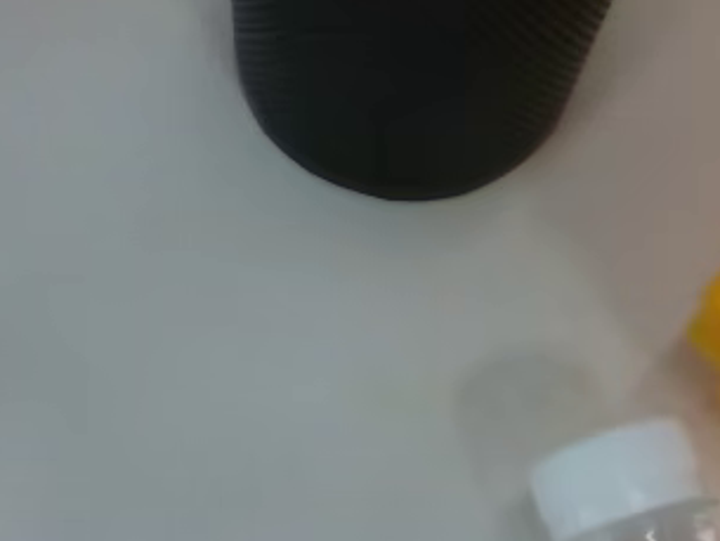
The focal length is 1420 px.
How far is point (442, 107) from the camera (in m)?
0.282
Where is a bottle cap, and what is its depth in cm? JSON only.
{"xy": [631, 471], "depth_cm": 27.0}
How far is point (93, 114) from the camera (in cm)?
32.8
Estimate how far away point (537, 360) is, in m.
0.317
